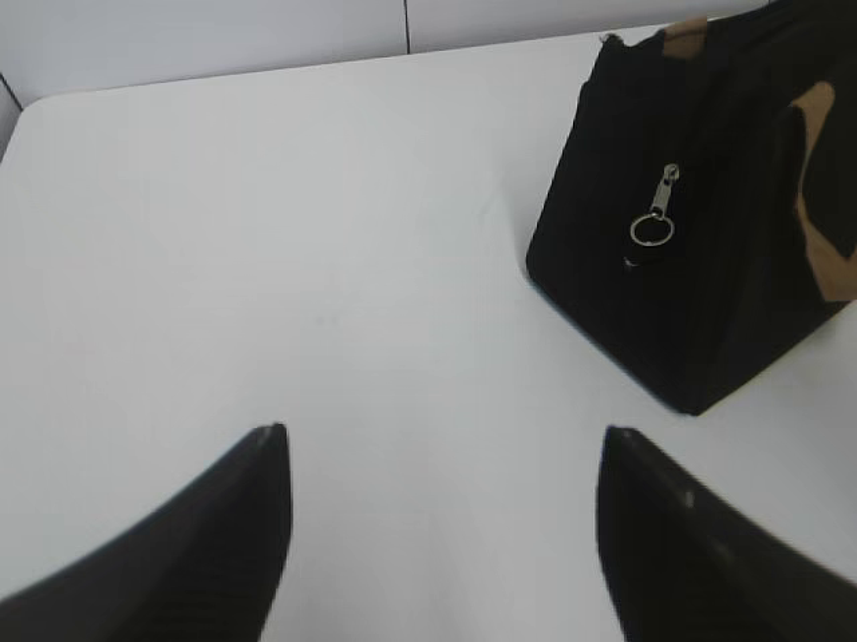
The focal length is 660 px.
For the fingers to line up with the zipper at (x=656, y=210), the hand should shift 13 centimeters right.
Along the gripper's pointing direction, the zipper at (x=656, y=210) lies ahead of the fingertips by 27 centimeters.
